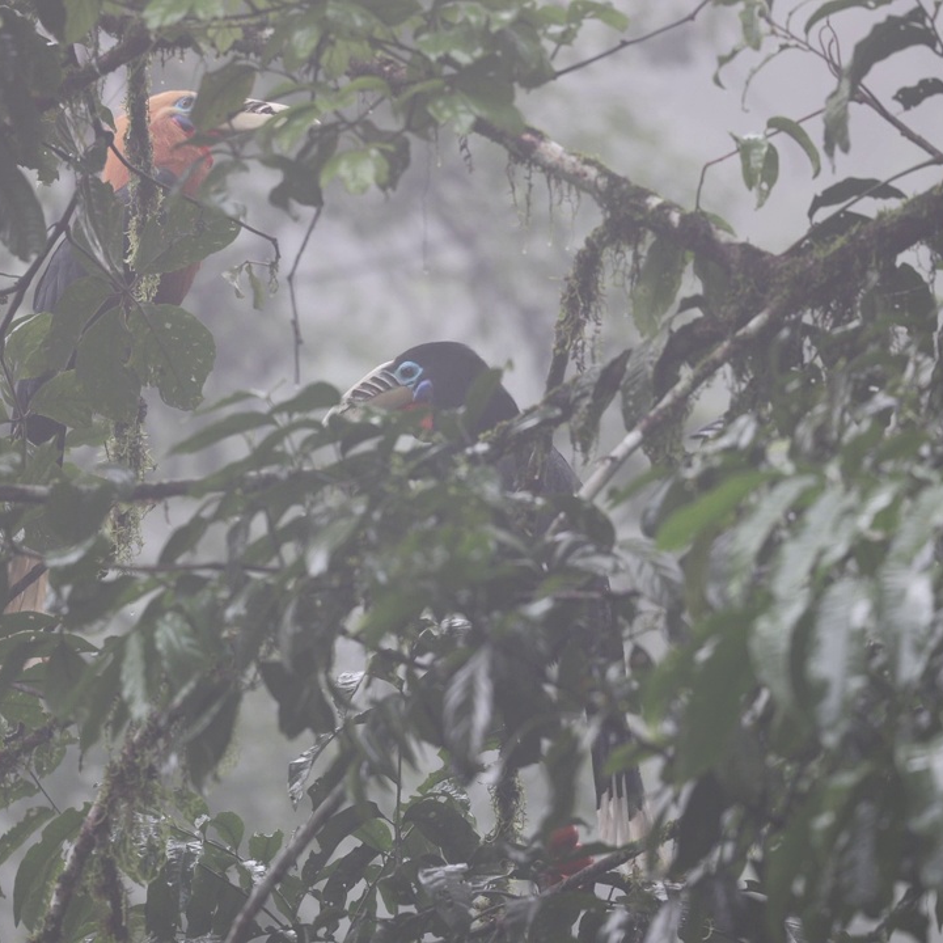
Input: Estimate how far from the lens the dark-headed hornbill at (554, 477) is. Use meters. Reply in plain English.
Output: Roughly 3.51 metres.
